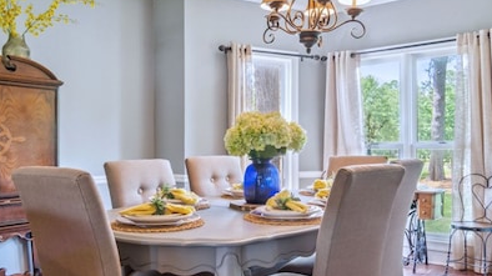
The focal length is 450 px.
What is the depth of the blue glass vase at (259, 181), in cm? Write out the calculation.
Edges: (261, 158), (261, 204)
True span ≈ 23.9 cm
Span in the image = 204 - 158 = 46 px
Depth = focal length * true span / span in the image = 450 * 23.9 / 46 = 233.8 cm
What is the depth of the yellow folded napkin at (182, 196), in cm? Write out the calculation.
Edges: (168, 191), (200, 201)
True span ≈ 15.7 cm
Span in the image = sqrt((200 - 168)^2 + (201 - 191)^2) = 34 px
Depth = focal length * true span / span in the image = 450 * 15.7 / 34 = 207.8 cm
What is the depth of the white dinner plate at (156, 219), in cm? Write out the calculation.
Edges: (116, 218), (195, 217)
True span ≈ 30.6 cm
Span in the image = sqrt((195 - 116)^2 + (218 - 217)^2) = 79 px
Depth = focal length * true span / span in the image = 450 * 30.6 / 79 = 174.3 cm
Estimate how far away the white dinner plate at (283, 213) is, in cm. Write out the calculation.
Edges: (251, 212), (323, 212)
True span ≈ 30.3 cm
Span in the image = 323 - 251 = 72 px
Depth = focal length * true span / span in the image = 450 * 30.3 / 72 = 189.4 cm
